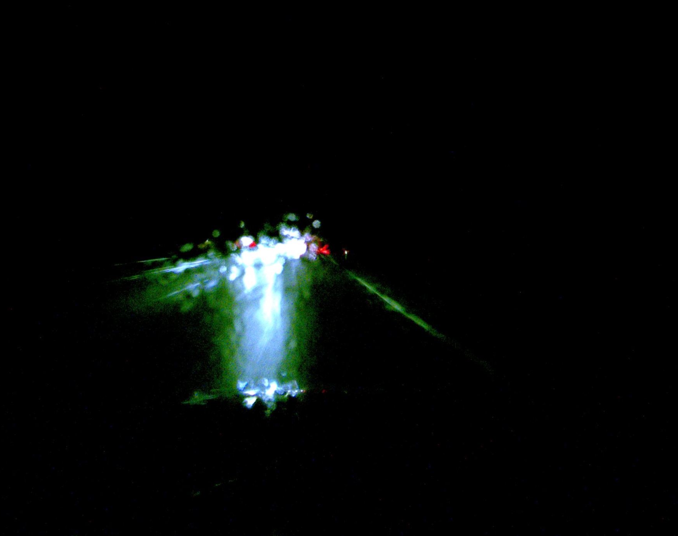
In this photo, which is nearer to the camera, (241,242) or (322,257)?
(322,257)

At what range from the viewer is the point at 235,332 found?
6231 millimetres

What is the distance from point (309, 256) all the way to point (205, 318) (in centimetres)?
2170

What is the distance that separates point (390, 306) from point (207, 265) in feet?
59.1

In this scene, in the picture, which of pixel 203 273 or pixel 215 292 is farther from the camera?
pixel 203 273

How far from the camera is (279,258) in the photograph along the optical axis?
93.0 ft

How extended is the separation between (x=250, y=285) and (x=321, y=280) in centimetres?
285

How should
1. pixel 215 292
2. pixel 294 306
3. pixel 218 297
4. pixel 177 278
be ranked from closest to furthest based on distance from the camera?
pixel 294 306 < pixel 218 297 < pixel 215 292 < pixel 177 278

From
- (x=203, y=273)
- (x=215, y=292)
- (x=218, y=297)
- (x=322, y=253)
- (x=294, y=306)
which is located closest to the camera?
(x=294, y=306)

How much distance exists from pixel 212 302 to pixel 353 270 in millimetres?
9201

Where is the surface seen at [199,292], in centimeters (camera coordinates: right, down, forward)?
(-438, 78, 1153)

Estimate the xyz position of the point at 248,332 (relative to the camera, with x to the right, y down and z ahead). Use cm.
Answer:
(-154, 109, 638)

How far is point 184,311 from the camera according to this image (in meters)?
7.95

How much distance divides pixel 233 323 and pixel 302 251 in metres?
21.9

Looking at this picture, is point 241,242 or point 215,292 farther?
point 241,242

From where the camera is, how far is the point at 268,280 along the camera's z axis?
13.8 metres

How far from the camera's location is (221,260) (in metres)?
26.2

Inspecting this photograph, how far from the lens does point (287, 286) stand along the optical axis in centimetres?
1232

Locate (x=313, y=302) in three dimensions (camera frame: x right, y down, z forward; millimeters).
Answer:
(-624, 822, 9117)

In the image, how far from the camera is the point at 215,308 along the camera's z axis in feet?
27.4

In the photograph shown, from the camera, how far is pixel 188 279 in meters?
17.2

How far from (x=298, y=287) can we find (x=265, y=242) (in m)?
16.9

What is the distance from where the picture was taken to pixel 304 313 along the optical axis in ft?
25.3
